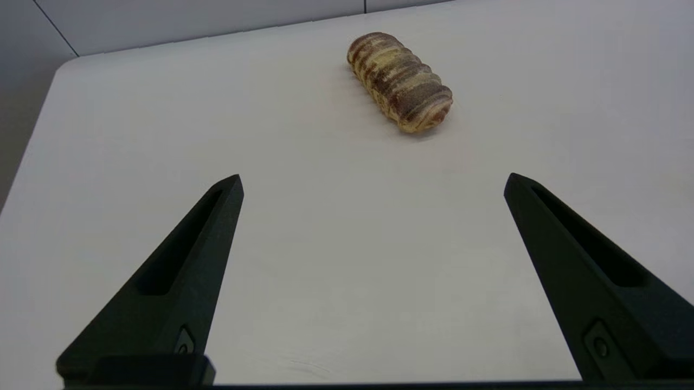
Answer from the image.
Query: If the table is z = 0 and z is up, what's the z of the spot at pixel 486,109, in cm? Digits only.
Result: 0.0
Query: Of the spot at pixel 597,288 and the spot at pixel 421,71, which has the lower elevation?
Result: spot at pixel 421,71
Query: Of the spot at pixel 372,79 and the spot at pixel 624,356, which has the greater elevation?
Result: spot at pixel 624,356
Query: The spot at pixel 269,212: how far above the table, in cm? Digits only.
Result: 0.0
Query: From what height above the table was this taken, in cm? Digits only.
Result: 28.6
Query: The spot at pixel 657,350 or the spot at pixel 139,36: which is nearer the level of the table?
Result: spot at pixel 139,36
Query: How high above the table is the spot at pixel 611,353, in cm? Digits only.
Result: 20.4
